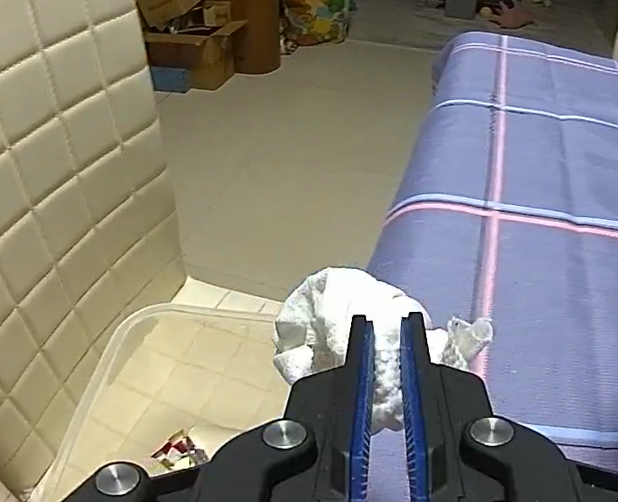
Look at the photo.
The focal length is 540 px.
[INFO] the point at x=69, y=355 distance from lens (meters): 0.545
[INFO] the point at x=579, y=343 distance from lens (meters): 0.263
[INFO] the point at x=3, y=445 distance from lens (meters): 0.452
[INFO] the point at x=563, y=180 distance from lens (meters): 0.380
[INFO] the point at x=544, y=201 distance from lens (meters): 0.359
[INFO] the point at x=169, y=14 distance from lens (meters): 2.077
